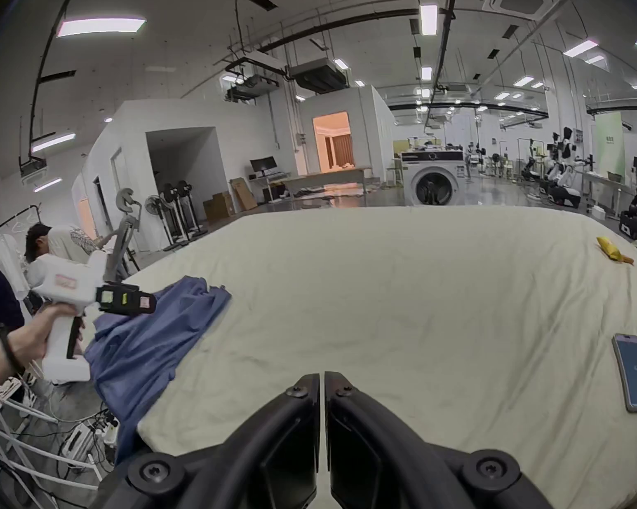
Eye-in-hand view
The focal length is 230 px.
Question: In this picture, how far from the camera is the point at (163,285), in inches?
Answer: 24.8

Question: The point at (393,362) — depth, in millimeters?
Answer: 275

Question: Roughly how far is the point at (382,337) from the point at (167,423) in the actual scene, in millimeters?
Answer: 335

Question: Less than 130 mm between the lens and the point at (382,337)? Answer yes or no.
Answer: no

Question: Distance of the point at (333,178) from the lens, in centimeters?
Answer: 210.1

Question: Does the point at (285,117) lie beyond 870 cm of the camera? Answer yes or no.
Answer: no

